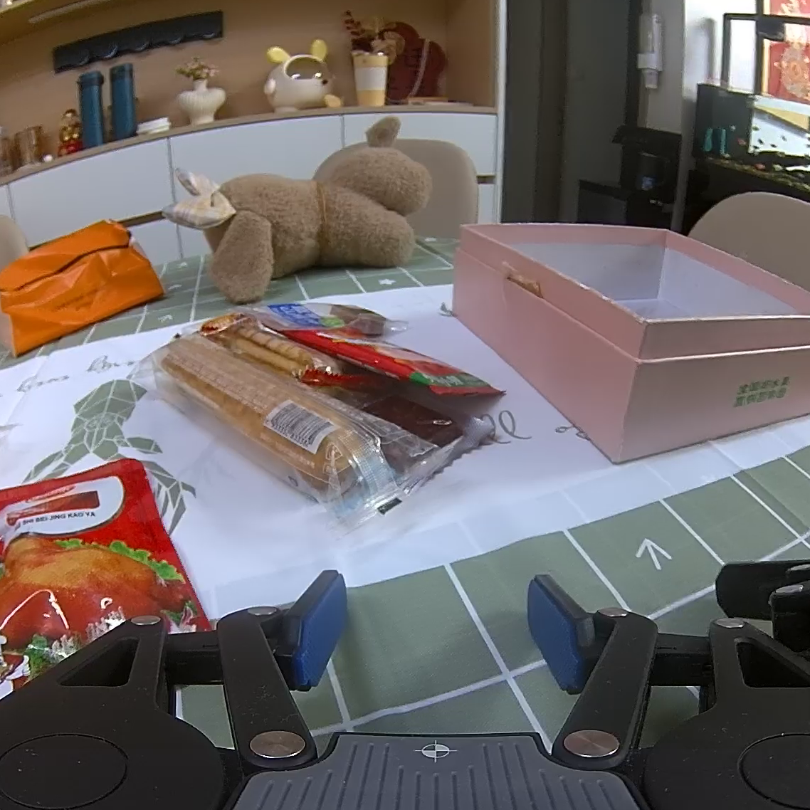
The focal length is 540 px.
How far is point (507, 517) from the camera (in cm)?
20.2
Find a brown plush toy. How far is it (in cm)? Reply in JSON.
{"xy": [283, 227], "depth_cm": 41.3}
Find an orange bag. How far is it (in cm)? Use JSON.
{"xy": [85, 275], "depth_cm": 37.1}
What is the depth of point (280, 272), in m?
0.441
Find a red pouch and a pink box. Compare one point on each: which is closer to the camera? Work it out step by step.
Red pouch: pixel (398, 362), depth ≈ 25.8 cm
Pink box: pixel (651, 337), depth ≈ 19.8 cm
Comparison: 19.8 < 25.8
Answer: pink box
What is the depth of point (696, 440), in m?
0.242
